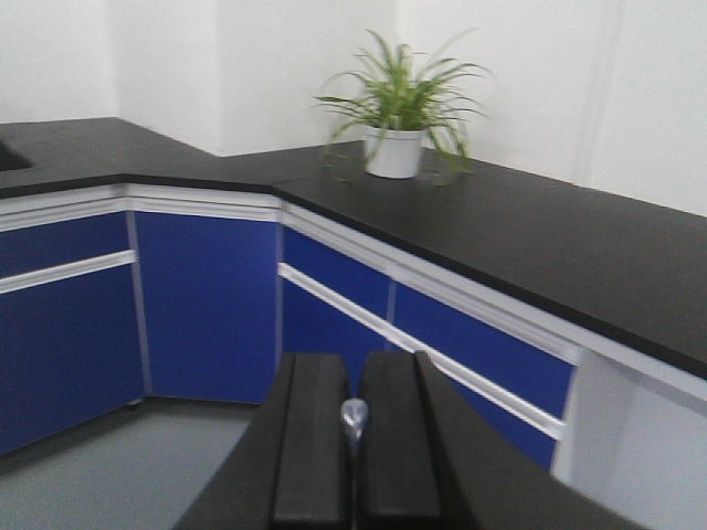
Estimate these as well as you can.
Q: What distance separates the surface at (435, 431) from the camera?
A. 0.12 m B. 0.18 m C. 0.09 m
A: C. 0.09 m
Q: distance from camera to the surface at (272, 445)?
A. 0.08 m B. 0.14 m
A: A. 0.08 m
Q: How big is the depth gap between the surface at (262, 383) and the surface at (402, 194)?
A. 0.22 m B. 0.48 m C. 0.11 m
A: A. 0.22 m
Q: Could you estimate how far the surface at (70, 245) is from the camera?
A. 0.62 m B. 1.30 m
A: B. 1.30 m
